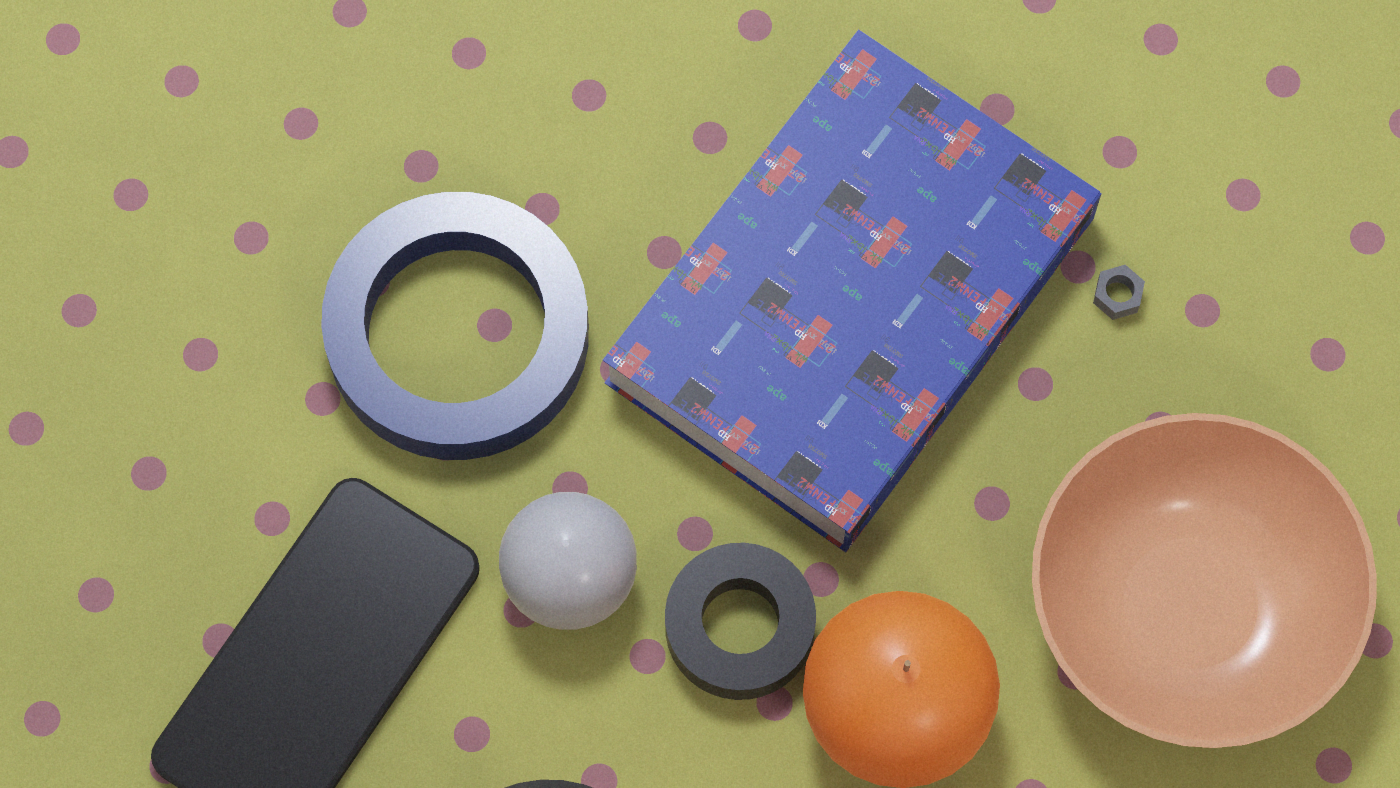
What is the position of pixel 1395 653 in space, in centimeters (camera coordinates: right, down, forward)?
(28.9, 10.8, 152.3)

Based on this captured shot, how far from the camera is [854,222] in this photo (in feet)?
5.062

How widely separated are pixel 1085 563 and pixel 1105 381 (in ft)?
0.277

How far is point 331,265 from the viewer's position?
1.571m

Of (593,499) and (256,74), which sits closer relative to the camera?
(593,499)

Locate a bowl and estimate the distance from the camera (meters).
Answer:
[1204, 580], 1.527 meters

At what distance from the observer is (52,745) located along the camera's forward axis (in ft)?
4.954

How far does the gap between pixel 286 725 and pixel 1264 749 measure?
0.402m

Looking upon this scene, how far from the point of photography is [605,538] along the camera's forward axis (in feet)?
4.865

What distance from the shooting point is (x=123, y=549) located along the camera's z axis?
1.534 metres

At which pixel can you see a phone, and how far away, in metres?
(320,649), 1.514 metres

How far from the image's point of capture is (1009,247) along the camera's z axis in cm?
154.0

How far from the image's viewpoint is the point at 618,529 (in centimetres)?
149.0

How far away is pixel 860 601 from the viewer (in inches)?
58.10

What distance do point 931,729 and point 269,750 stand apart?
0.273 meters

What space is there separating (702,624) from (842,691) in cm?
8.2

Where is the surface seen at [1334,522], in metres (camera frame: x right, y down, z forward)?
(0.260, 0.053, 1.505)
